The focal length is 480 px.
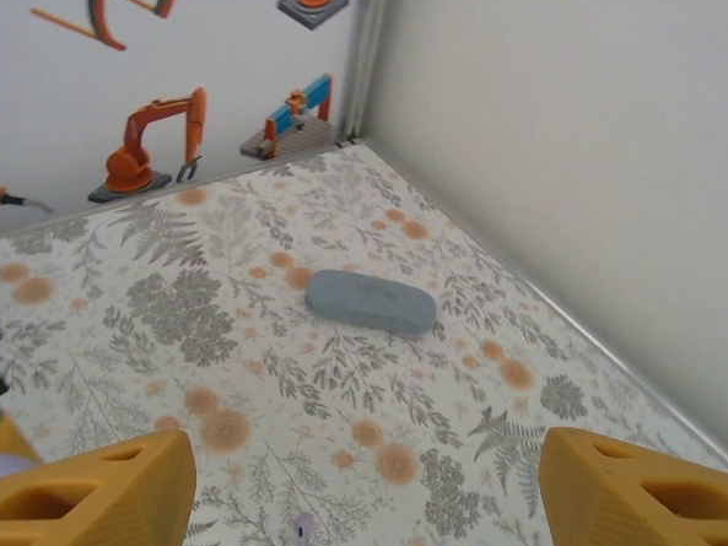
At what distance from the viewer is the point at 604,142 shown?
1.965 feet

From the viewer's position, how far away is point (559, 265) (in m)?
0.712

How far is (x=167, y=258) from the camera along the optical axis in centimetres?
61.5

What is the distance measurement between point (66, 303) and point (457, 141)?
60.1 centimetres

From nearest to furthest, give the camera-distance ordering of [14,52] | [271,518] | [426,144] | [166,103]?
1. [271,518]
2. [14,52]
3. [166,103]
4. [426,144]

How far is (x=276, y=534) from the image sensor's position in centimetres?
42.0

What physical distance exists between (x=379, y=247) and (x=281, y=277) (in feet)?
0.507

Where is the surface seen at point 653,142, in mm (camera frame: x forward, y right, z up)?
(554, 334, 150)

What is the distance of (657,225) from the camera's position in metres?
0.582

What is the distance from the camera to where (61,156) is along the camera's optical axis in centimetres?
64.9

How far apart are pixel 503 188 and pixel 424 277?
206 millimetres

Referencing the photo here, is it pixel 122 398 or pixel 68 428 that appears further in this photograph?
pixel 122 398

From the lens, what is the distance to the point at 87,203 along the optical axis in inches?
28.29

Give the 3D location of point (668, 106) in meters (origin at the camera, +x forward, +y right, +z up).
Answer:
(0.530, 0.336, 0.184)

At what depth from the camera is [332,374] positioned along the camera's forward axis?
0.540m

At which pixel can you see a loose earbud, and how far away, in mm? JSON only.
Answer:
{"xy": [302, 533], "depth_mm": 418}

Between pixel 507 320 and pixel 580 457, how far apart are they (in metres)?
0.586

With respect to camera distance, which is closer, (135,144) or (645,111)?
(645,111)
